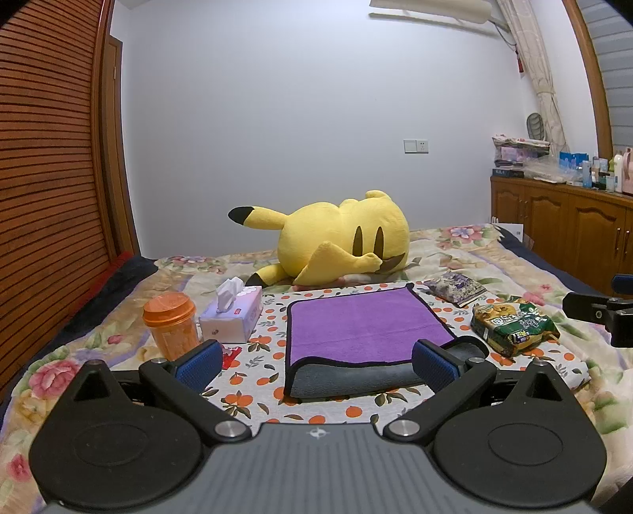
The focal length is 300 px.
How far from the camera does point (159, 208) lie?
1783 mm

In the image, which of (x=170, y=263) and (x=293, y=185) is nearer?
(x=170, y=263)

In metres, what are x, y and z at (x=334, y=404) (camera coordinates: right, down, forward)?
(0.019, 0.173, 0.363)

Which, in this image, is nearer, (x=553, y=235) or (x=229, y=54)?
(x=553, y=235)

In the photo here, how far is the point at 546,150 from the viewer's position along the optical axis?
1.402 m

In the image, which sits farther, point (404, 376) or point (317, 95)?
point (317, 95)

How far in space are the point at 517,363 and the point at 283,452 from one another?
0.469m

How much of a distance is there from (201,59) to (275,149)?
0.867m

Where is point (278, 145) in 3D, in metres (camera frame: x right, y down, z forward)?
(-0.260, -0.804, 1.706)

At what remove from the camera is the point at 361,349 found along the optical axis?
1.566ft

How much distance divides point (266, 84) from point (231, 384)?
1800mm

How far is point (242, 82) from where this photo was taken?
1547 millimetres

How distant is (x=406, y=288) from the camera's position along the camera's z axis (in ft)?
2.275

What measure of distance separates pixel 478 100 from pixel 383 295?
74.18 inches

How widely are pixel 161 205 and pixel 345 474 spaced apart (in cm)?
211.0

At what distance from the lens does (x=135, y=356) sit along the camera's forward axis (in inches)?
19.41

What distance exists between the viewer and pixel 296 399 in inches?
14.80

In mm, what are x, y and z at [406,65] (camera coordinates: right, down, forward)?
(576, -1394, 1548)

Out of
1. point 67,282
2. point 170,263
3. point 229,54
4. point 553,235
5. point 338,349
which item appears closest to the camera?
point 338,349

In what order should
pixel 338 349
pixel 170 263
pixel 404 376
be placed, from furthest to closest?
pixel 170 263, pixel 338 349, pixel 404 376

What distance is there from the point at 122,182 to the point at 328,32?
1703 millimetres

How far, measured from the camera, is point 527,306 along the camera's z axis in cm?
46.4

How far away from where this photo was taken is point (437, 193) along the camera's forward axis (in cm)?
184.6
